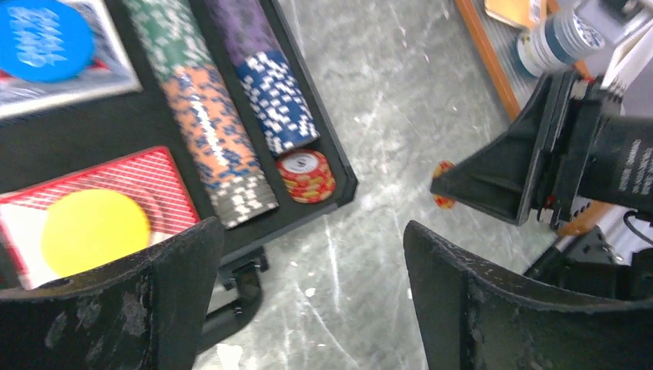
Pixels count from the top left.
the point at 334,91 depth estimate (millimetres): 330
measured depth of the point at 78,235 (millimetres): 169
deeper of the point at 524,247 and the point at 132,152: point at 524,247
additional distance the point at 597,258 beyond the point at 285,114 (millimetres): 198
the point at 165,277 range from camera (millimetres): 96
